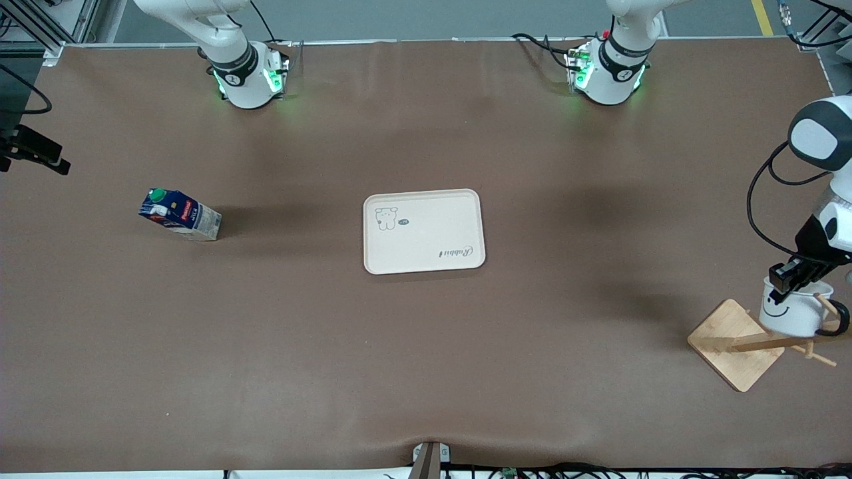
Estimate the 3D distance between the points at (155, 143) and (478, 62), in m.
0.97
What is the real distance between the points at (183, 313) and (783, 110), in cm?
171.8
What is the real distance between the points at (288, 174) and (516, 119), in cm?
66.2
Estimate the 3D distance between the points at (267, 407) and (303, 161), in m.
0.64
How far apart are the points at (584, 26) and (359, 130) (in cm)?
178.1
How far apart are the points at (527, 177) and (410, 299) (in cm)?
46.1
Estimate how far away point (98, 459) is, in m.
0.96
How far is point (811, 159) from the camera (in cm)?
62.9
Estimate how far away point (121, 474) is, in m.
0.95
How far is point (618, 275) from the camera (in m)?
1.08
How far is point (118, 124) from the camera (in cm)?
128.1
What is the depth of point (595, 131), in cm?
123.4
